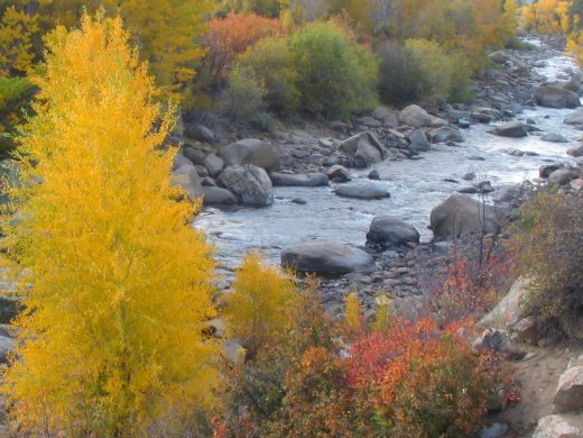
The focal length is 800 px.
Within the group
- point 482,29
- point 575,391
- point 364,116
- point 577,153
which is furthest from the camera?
point 482,29

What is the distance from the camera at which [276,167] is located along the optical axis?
28985 mm

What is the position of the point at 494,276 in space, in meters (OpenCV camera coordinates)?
(3.33, 0.95, 13.25)

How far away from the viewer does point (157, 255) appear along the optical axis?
9500mm

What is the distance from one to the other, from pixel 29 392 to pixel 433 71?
35.8 metres

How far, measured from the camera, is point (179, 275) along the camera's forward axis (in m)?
9.79

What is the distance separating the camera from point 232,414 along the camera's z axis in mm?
9079

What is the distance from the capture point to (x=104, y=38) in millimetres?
15232

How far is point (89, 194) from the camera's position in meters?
9.25

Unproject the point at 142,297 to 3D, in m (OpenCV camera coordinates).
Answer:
(-1.78, 0.93, 9.42)

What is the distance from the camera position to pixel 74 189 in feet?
30.5

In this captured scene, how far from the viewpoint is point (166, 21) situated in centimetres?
2854

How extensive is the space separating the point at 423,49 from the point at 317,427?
36.9 metres

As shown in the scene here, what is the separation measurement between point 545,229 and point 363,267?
9077mm

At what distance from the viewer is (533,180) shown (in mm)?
27095

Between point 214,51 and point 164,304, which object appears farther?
point 214,51

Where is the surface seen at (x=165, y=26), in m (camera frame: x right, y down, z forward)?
(-4.45, -6.77, 27.94)

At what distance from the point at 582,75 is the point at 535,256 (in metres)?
55.4

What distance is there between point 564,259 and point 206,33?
95.2 ft

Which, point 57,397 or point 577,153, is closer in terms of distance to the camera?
point 57,397

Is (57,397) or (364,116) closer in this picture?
(57,397)

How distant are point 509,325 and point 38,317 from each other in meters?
5.77

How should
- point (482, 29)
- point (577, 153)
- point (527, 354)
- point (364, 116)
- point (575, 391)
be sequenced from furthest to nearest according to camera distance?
point (482, 29) > point (364, 116) > point (577, 153) > point (527, 354) > point (575, 391)
